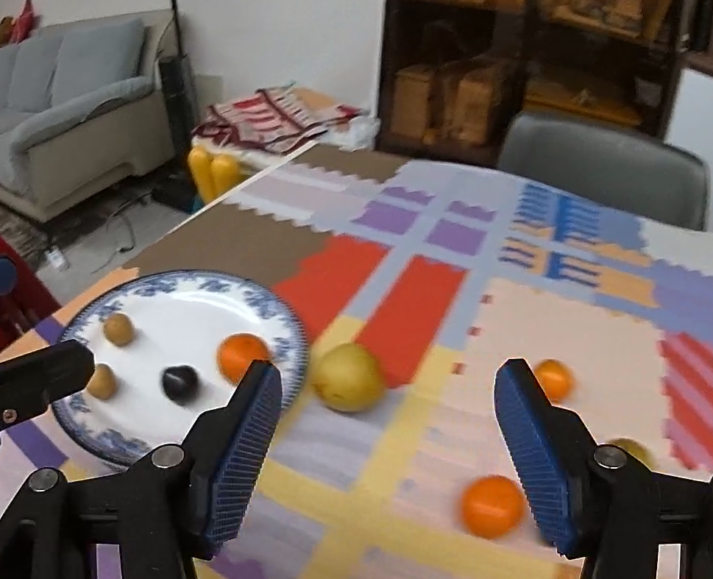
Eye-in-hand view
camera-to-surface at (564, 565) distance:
8.6 inches
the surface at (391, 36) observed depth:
45.8 inches
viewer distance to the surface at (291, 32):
62.3 inches
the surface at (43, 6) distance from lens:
82.0 inches
